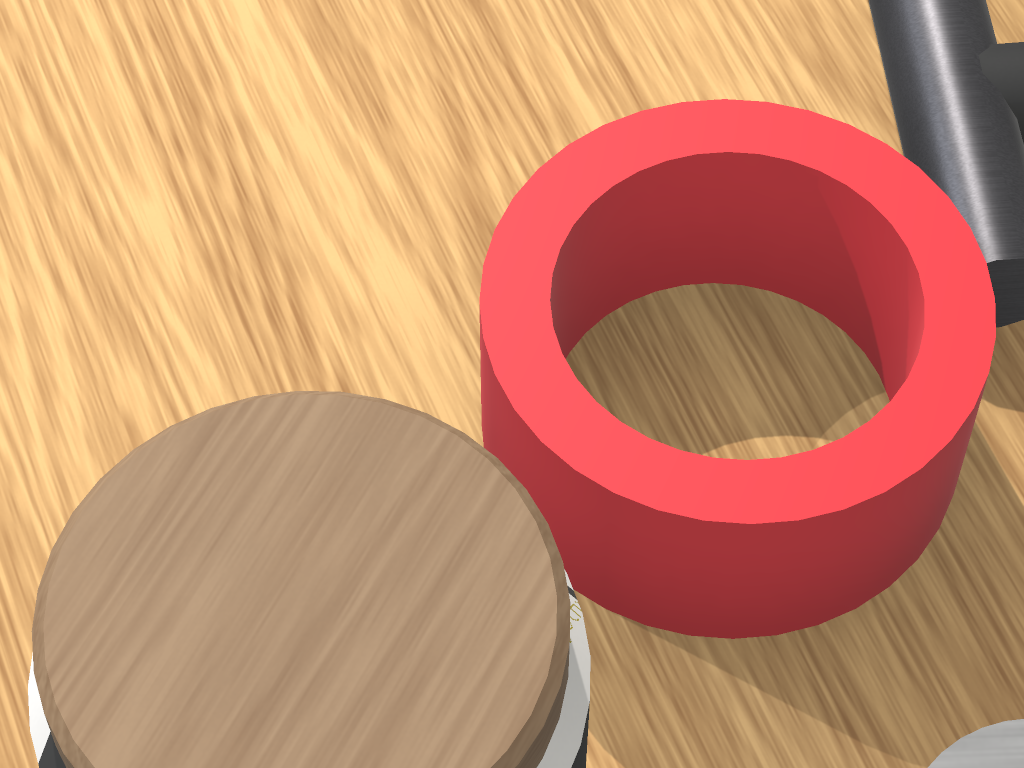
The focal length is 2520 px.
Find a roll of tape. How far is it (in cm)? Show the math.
Pixel: (780, 236)
Edges: (737, 100), (737, 638)
Apparent span = 638 - 100 = 538 px
Physical span ~ 11.5 cm
Distance from the camera = focal length * physical span / apparent span = 2520 * 11.5 / 538 = 53.9 cm
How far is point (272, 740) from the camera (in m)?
0.36
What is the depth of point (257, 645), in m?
0.37
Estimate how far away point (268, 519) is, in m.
0.38
